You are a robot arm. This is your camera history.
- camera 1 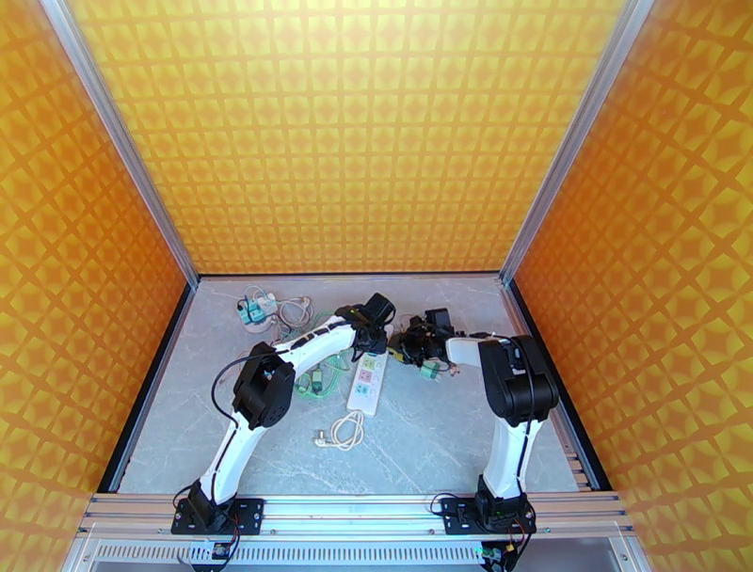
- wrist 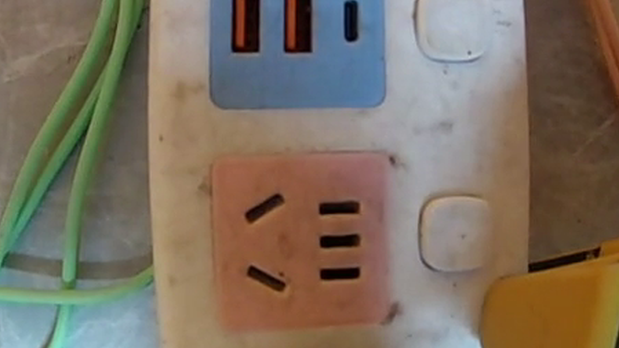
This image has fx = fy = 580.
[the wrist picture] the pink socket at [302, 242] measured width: 0.033 m.
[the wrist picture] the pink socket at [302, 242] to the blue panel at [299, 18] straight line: 0.042 m.
